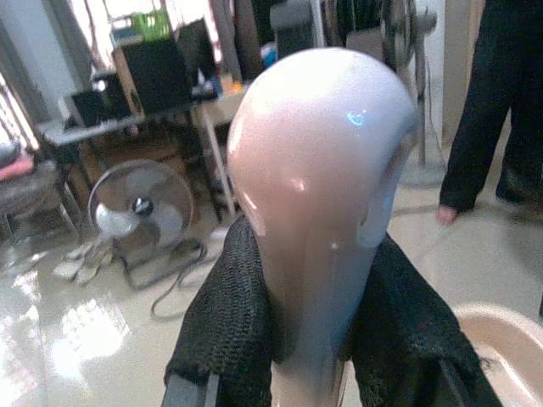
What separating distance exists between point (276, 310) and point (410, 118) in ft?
0.142

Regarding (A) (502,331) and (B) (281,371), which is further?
(A) (502,331)

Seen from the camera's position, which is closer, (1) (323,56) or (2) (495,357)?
(1) (323,56)

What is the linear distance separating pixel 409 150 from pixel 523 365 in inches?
24.40

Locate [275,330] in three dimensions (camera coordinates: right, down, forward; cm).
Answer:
(0.0, 2.5, 6.8)

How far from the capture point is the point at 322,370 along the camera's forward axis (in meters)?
0.075

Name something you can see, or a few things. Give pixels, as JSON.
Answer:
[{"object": "broom handle", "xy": [319, 212]}]

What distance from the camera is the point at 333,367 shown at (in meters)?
0.076

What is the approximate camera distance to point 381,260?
0.070m

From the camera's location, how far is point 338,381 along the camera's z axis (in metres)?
0.084

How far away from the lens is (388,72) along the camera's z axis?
0.208 feet

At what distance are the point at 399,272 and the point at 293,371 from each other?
0.106ft

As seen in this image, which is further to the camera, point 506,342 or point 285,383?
point 506,342

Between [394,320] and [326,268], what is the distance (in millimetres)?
19

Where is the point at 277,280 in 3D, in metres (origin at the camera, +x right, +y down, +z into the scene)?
(0.000, 0.013, 0.059)

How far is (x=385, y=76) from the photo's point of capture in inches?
2.44

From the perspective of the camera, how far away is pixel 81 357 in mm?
1135

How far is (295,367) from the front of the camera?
2.94 inches
